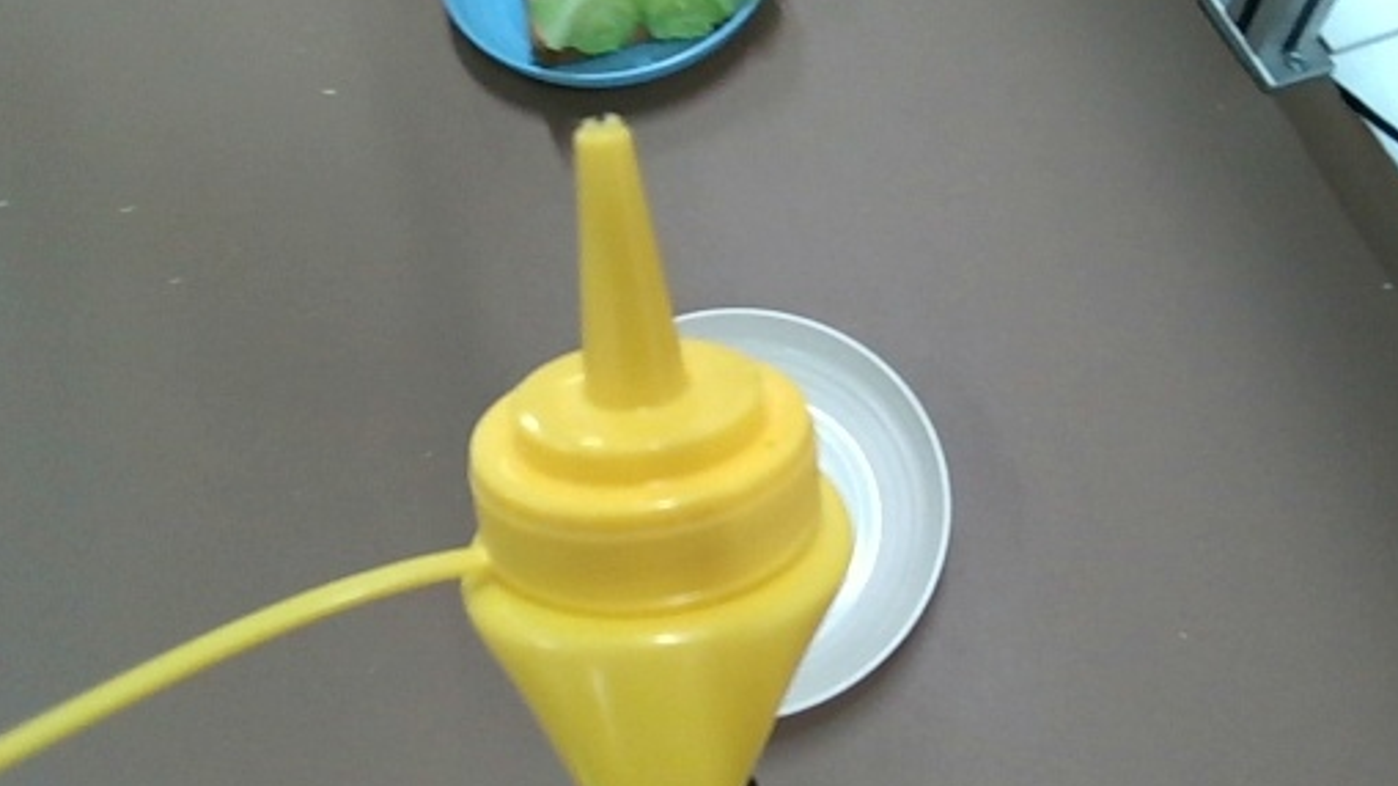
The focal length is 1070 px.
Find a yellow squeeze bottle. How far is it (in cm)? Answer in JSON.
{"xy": [663, 526], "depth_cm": 10.4}
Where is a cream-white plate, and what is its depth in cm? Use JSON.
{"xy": [883, 457], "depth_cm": 50.0}
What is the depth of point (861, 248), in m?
0.56
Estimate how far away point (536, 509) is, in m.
0.10
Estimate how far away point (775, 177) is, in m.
0.58
